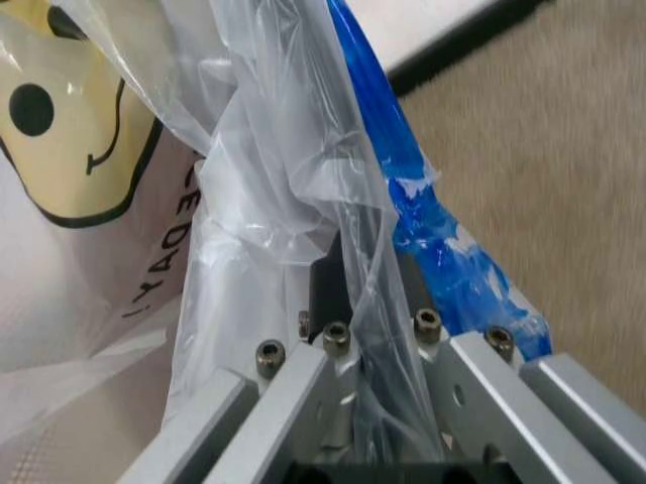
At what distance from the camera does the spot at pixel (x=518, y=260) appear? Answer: 0.383 metres
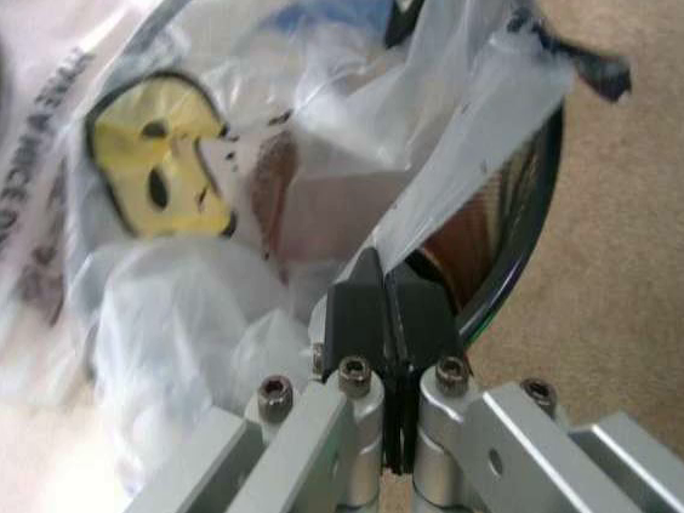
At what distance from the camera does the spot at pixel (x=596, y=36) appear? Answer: 0.497 metres
